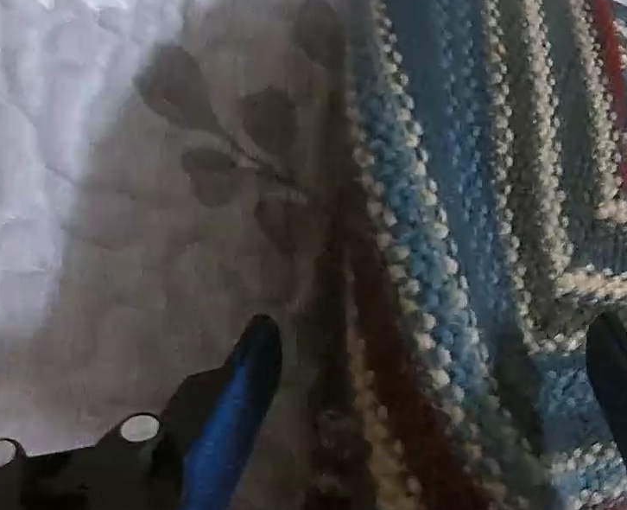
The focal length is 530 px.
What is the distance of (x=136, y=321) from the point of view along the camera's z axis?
14.4 centimetres

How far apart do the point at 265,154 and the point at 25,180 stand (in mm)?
77

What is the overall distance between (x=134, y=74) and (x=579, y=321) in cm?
14.6

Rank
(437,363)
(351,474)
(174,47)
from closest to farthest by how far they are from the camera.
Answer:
(437,363) < (351,474) < (174,47)

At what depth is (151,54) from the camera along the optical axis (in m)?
0.157

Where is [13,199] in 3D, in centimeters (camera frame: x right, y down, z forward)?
(-8.7, -1.2, 13.5)

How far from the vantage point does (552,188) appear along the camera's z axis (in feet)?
0.422

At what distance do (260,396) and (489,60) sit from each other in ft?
0.342

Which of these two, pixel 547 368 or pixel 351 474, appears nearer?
pixel 547 368

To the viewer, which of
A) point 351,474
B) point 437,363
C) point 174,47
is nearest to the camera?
point 437,363

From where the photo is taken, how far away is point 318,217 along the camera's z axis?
0.562 feet

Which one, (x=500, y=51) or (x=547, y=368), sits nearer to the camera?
(x=547, y=368)

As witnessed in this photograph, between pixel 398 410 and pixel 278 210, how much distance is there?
0.078 metres

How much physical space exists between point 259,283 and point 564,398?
0.302 ft

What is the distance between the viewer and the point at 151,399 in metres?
0.141

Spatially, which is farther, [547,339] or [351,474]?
[351,474]

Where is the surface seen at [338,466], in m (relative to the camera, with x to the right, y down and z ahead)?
(0.005, 0.060, 0.142)

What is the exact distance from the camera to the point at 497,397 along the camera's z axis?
0.341ft

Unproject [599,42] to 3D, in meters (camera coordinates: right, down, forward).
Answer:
(0.096, -0.072, 0.151)

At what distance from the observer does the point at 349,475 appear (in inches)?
5.33

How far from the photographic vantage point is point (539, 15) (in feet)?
0.477

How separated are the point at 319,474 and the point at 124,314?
2.84 inches

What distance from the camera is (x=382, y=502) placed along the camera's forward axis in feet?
0.391
